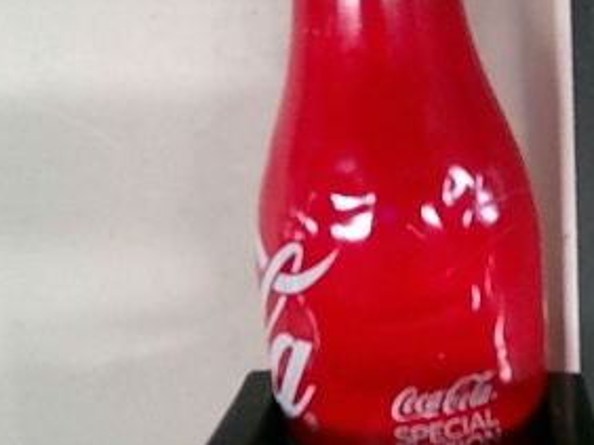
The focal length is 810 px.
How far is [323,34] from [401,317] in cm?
4.5

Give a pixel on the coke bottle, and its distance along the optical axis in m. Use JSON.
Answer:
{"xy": [394, 262], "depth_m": 0.123}

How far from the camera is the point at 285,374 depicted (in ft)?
0.45

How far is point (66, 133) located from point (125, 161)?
0.047 feet

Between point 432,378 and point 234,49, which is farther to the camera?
point 234,49

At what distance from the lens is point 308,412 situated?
5.32 inches

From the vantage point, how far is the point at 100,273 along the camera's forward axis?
0.20m

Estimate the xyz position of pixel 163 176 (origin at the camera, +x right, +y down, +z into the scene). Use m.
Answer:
(-0.029, -0.011, 0.188)

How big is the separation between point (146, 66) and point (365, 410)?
9.3cm

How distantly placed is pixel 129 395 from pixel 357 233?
3.93 inches

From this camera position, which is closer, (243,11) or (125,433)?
(243,11)

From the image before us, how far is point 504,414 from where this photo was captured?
13.1 centimetres

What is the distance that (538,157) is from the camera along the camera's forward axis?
16.9 centimetres

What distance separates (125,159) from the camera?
7.45 inches

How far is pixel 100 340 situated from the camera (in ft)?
0.66

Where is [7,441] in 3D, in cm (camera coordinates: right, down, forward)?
(-6.6, 5.1, 21.3)

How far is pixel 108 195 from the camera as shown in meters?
0.19

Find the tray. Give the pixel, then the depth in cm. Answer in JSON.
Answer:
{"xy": [28, 49], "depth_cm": 18.7}

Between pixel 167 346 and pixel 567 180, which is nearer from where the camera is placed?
pixel 567 180
